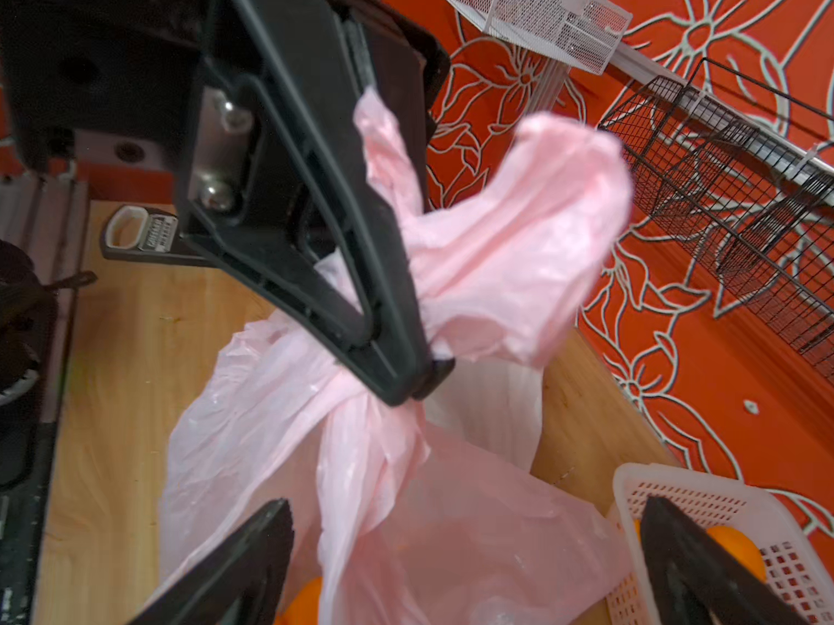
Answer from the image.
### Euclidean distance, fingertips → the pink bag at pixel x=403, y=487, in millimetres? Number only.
27

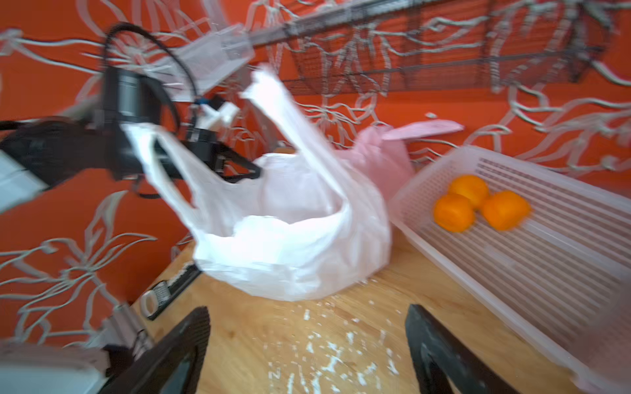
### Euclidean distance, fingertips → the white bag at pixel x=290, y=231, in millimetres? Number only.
153

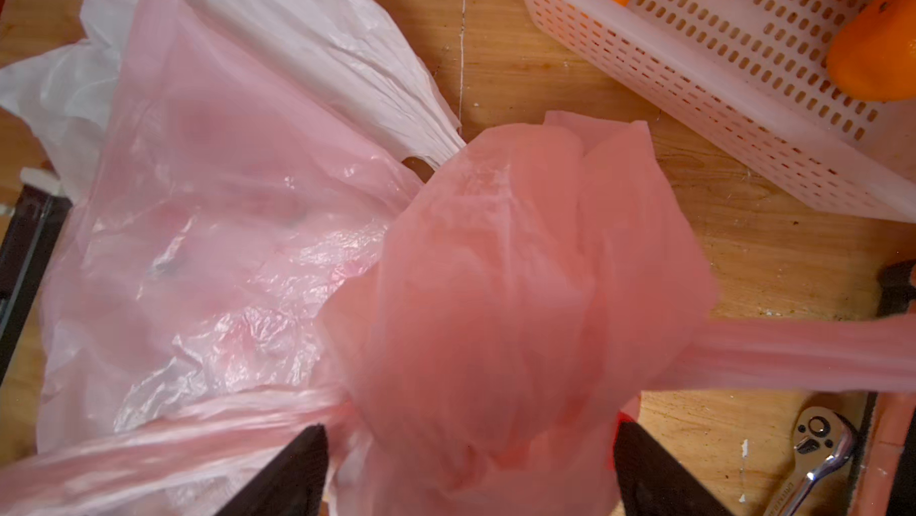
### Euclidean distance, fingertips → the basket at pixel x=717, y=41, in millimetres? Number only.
341

